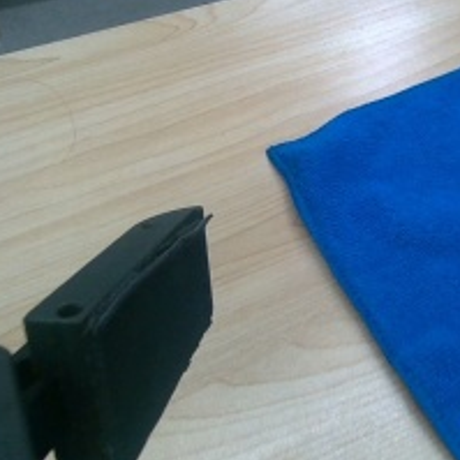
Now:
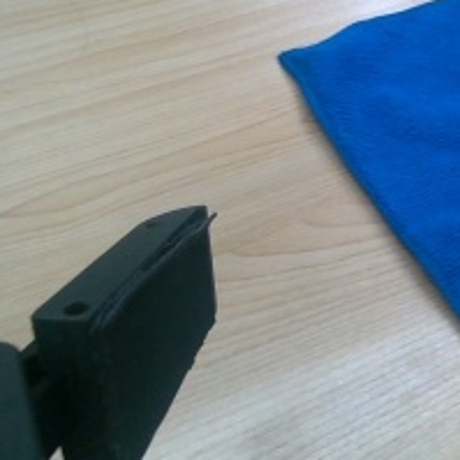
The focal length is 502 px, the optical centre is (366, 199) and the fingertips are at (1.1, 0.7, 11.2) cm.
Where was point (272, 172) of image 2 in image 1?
[261, 286]
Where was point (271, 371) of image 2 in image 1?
out of view
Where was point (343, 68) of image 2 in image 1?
[332, 163]
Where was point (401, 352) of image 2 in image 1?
out of view
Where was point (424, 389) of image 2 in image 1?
out of view
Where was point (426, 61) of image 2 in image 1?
[417, 151]
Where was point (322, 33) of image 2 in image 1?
[312, 122]
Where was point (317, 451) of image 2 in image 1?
out of view
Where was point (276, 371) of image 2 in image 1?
out of view
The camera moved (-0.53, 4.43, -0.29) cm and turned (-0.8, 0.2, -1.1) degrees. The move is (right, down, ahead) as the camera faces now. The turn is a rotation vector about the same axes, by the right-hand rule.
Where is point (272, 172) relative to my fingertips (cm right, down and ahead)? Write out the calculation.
Same point in image 1: (261, 286)
Lens distortion: small
Corrected for the turn = (261, 286) rotated by (0.8, -0.2, 1.1) degrees = (258, 277)
Shift in y = 277 − 172 = 105 px
Pixels from centre = 277 − 199 = 78 px
Depth = (focal length × move down − pixels from centre × move ahead) / shift = (502 × 4.43 − 78 × (-0.29)) / 105 = (2223.86 − (-22.62)) / 105 = 2246.48 / 105 = 21.4 cm
Right of the camera = (x − centre x) × depth / focal length = (272 − 366) × 21.4 / 502 = -4.0 cm
Down from the camera = (y − centre y) × depth / focal length = (172 − 199) × 21.4 / 502 = -1.2 cm
From the fingertips = (right, down, depth) − fingertips = (-4.0, -1.2, 21.4) − (1.1, 0.7, 11.2) = (-5.1, -1.9, 10.2) cm
Would the fingertips close on that exact spot? no
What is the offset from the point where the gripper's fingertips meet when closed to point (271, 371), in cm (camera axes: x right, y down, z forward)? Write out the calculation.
Same point in image 1: out of view, so can't triangulate
Depth ≈ 16.3 cm
Right of the camera = (x − centre x) × depth / focal length = (271 − 366) × 16.3 / 502 = -3.1 cm
Down from the camera = (y − centre y) × depth / focal length = (371 − 199) × 16.3 / 502 = 5.6 cm
From the fingertips = (right, down, depth) − fingertips = (-3.1, 5.6, 16.3) − (1.1, 0.7, 11.2) = (-4.2, 4.9, 5.1) cm
Would the fingertips close on that exact spot? no
